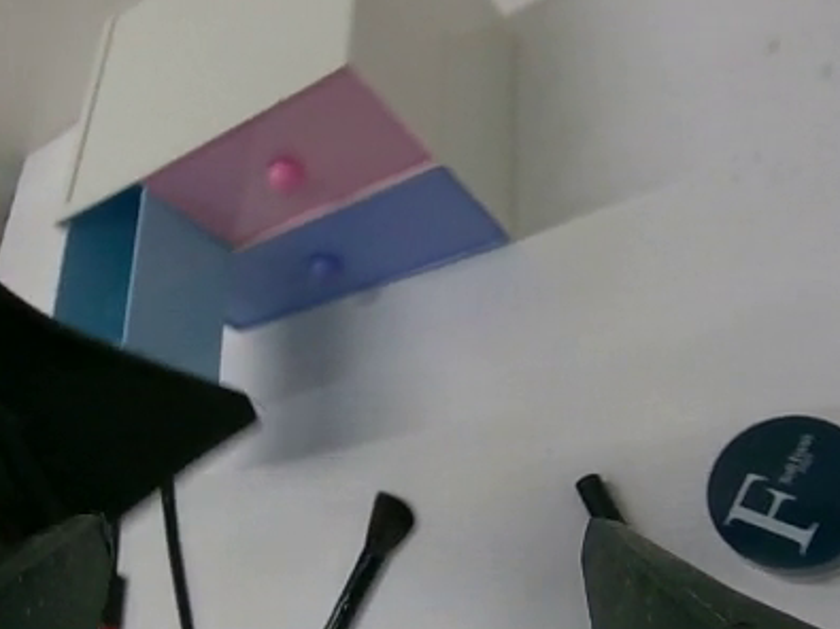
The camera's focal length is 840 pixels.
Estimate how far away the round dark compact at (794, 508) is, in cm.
34.1
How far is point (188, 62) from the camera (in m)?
0.474
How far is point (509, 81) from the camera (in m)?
0.526
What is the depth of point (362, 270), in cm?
53.1
